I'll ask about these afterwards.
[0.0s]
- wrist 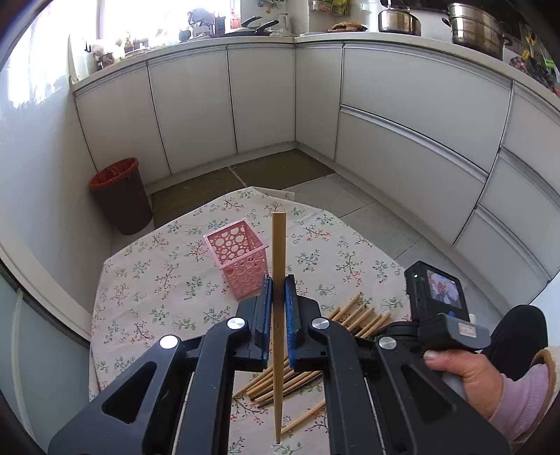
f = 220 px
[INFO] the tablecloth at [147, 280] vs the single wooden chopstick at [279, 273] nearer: single wooden chopstick
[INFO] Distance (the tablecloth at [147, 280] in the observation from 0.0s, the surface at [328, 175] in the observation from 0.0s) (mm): 1037
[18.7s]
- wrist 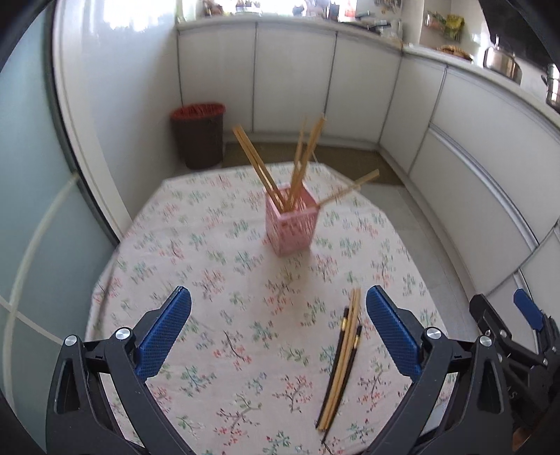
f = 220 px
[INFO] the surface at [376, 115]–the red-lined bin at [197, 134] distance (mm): 1023
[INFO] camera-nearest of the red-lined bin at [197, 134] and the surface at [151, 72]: surface at [151, 72]
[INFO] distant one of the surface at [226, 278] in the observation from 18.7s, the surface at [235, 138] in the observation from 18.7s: surface at [235, 138] in the observation from 18.7s
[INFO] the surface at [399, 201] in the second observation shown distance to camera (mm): 969
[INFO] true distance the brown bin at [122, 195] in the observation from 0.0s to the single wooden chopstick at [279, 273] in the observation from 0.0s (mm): 916
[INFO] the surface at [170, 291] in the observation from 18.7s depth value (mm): 322
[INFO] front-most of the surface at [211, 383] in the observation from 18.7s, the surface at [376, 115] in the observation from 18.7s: surface at [211, 383] in the observation from 18.7s
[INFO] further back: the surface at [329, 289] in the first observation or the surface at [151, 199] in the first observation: surface at [151, 199] in the first observation
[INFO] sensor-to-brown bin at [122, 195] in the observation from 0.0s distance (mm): 726
